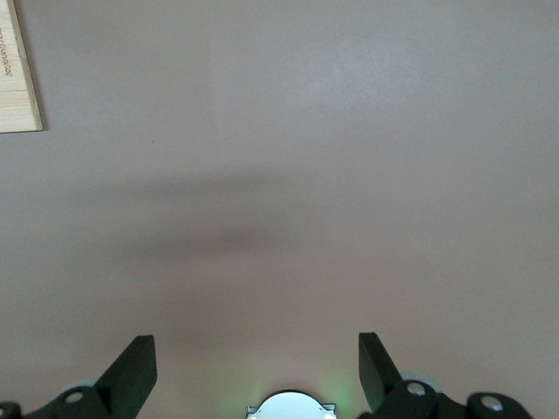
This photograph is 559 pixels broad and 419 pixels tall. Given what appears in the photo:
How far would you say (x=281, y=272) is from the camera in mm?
643

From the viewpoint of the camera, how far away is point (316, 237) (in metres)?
0.624

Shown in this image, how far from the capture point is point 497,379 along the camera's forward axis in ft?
2.253

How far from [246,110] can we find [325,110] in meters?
0.131

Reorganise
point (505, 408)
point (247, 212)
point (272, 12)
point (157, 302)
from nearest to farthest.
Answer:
1. point (505, 408)
2. point (272, 12)
3. point (247, 212)
4. point (157, 302)

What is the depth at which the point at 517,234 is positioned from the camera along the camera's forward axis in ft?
2.007

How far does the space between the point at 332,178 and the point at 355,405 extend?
48.2 cm

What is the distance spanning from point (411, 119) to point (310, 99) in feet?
0.560

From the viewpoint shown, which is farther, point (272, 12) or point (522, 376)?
point (522, 376)

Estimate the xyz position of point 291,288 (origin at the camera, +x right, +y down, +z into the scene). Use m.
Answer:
(0.024, 0.149, 0.650)

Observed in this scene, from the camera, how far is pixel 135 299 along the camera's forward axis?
2.181ft

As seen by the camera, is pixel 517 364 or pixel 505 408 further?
pixel 517 364

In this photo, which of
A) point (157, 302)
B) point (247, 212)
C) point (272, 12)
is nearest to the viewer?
point (272, 12)

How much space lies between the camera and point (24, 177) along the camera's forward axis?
611mm

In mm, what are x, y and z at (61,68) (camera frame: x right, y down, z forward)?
(-357, -232, 565)

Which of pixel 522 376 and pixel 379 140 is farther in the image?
pixel 522 376

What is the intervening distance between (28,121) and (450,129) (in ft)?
2.303

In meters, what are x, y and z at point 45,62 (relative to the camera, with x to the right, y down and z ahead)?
(-0.382, -0.240, 0.564)

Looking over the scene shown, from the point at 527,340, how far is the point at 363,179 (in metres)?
0.466

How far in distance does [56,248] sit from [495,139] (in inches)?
31.73

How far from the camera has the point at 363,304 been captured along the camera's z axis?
65.4 cm

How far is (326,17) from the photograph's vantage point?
536mm

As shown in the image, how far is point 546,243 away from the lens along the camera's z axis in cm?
61.5
